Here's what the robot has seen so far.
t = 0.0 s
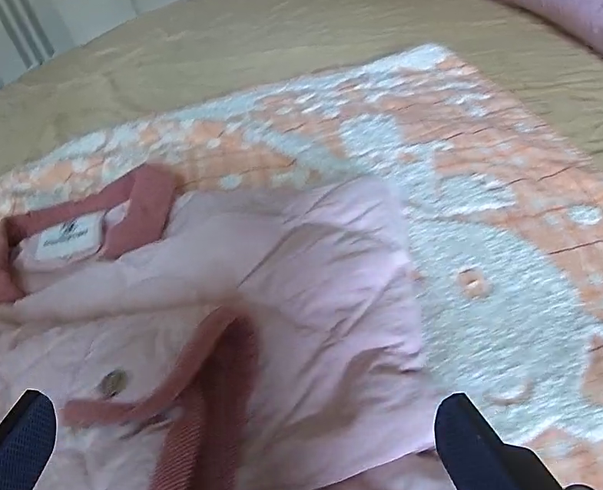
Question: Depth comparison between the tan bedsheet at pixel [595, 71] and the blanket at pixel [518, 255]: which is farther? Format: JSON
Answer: {"estimate": "tan bedsheet"}

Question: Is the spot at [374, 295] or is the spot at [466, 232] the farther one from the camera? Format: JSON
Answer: {"estimate": "spot at [466, 232]"}

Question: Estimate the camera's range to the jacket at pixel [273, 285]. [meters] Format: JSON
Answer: {"estimate_m": 0.258}

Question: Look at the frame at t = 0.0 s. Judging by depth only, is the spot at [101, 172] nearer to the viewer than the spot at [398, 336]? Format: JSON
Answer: {"estimate": false}

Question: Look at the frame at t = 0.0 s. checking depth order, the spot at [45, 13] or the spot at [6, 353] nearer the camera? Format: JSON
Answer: {"estimate": "spot at [6, 353]"}

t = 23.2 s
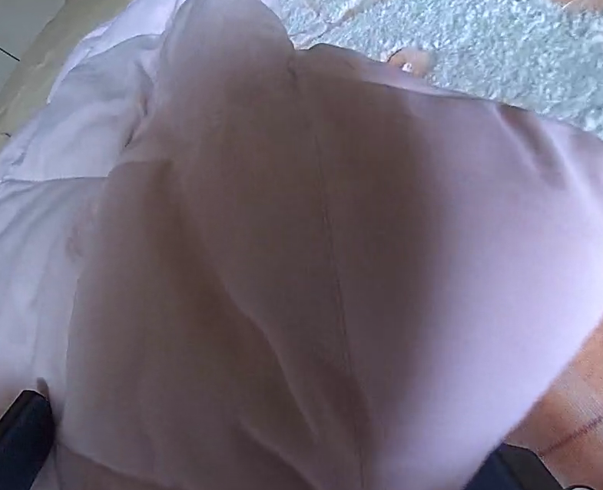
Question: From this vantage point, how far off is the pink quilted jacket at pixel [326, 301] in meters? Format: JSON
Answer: {"estimate_m": 0.069}

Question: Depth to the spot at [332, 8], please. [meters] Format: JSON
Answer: {"estimate_m": 0.238}

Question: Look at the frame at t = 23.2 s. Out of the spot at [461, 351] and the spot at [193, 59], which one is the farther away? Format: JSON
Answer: {"estimate": "spot at [193, 59]"}

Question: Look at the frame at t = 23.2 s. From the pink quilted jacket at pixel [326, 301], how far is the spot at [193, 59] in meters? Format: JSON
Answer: {"estimate_m": 0.068}

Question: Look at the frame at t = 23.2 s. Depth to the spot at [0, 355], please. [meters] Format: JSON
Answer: {"estimate_m": 0.109}

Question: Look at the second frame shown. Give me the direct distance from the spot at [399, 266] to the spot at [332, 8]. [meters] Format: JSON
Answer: {"estimate_m": 0.218}

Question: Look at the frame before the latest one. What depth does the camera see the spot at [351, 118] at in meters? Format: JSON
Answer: {"estimate_m": 0.477}

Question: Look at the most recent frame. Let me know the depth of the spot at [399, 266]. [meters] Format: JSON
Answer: {"estimate_m": 0.066}

